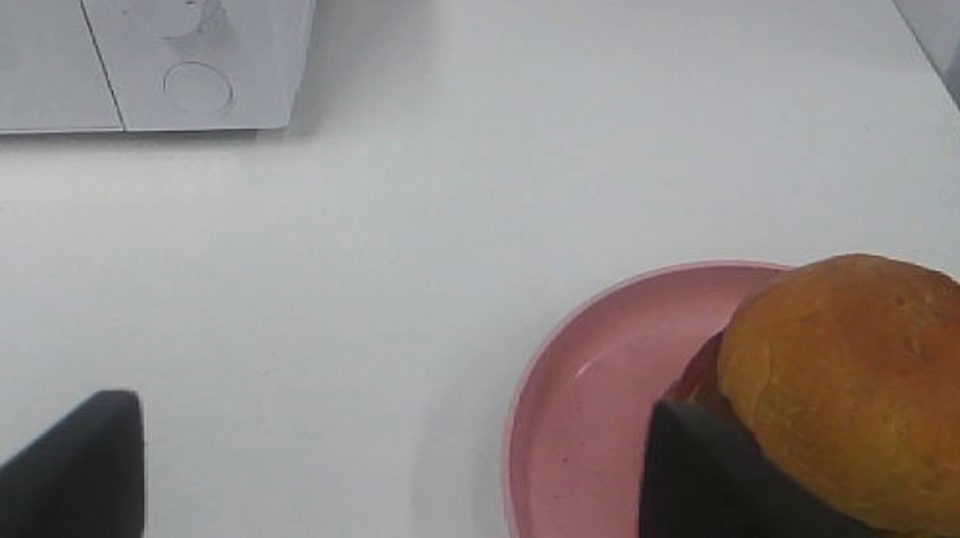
- How much lateral travel brings the tool tip in line with the pink plate at (605, 450)?
- 8.4 centimeters to the right.
- The gripper needs to line up with the burger at (878, 389); what side-to-side move does that take?
- 14.3 centimeters to the right.
- Along the gripper's forward direction, how far do the fingertips have left to the burger at (878, 389)?
- 14.5 centimeters.
